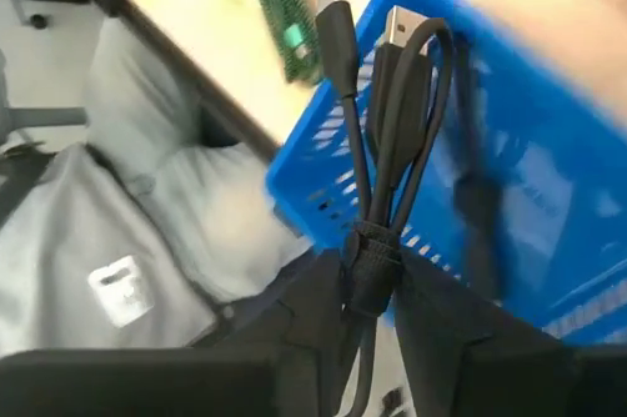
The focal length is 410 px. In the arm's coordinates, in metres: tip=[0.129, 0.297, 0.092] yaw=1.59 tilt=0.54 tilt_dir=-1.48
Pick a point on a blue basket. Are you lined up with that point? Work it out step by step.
Blue basket: pixel (615, 241)
Spot straight below the gripper: (467, 158)
Error right in the picture ≈ 0.066 m
Error up in the picture ≈ -0.025 m
Picture right, in the arm's axes = (cos(yaw), sin(yaw)) = (cos(1.59), sin(1.59)) = (-0.019, 1.000)
Picture up, in the arm's axes = (-sin(yaw), cos(yaw)) = (-1.000, -0.019)
Move = error right · picture right + error up · picture up = 0.066 · (-0.019, 1.000) + (-0.025) · (-1.000, -0.019) = (0.024, 0.066) m
New position = tip + move = (0.129, 0.297) + (0.024, 0.066) = (0.153, 0.363) m
Distance to move = √(0.024² + 0.066²) = 0.070 m
Lined up (within 0.02 m)? 0.070 ≥ 0.02, so no
